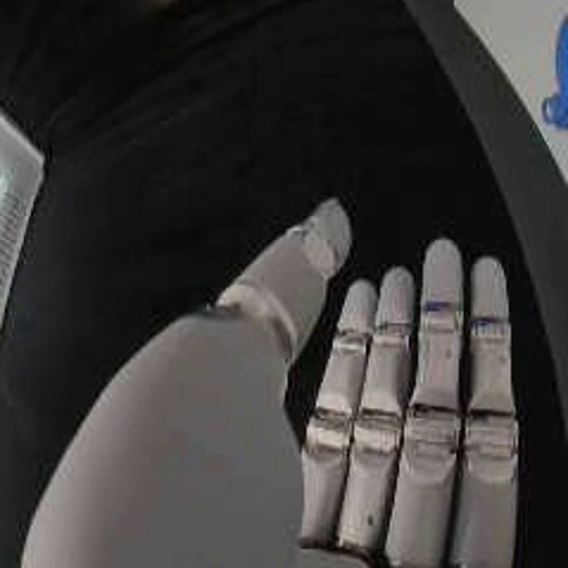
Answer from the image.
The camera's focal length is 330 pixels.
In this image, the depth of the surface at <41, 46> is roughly 1.30 m.
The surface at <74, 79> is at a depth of 1.44 m.
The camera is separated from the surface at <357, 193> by 0.73 m.
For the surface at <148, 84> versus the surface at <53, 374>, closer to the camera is the surface at <53, 374>.
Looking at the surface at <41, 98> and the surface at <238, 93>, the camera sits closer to the surface at <238, 93>.
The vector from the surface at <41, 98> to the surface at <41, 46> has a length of 0.31 m.
